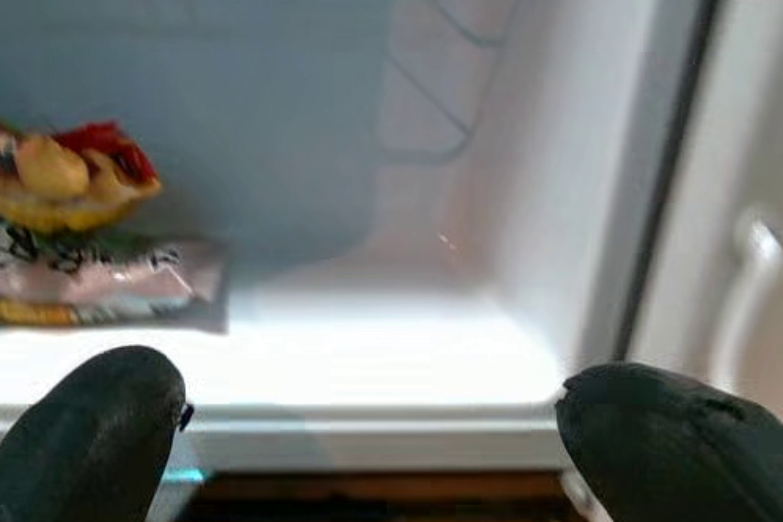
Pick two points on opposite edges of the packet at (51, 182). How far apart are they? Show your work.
True size ≈ 4.8 cm
Endpoints: (51, 133), (52, 232)
Apparent size = sqrt((52 - 51)^2 + (232 - 133)^2) = 99 px
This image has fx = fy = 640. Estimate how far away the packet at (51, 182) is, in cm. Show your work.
Distance = focal length * true size / apparent size = 640 * 4.8 / 99 = 31.0 cm
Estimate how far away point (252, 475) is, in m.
0.287
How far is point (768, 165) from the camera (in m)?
0.123
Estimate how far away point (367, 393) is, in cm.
28.1
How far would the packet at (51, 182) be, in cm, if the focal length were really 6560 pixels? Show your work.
Distance = focal length * true size / apparent size = 6560 * 4.8 / 99 = 318.1 cm
